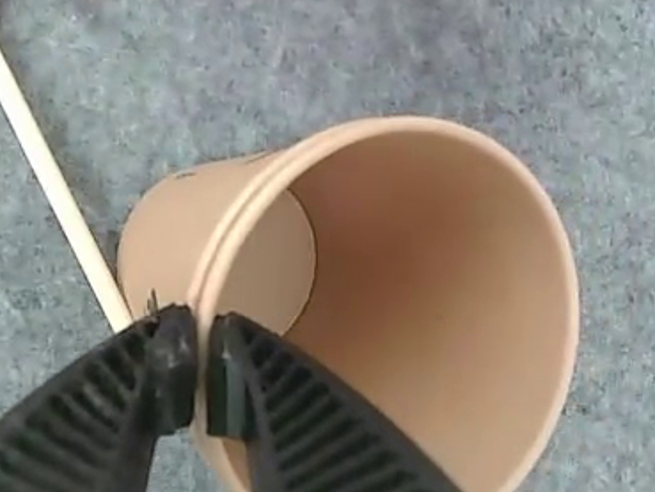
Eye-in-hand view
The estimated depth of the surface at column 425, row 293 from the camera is 18.7 centimetres.
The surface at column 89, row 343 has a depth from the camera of 20.8 centimetres.
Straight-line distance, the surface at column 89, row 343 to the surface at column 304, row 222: 6.6 centimetres.
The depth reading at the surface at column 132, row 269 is 18.8 centimetres.
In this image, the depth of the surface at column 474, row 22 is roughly 25.2 centimetres.
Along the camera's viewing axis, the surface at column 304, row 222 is 22.1 centimetres out.
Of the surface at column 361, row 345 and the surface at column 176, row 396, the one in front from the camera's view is the surface at column 176, row 396.
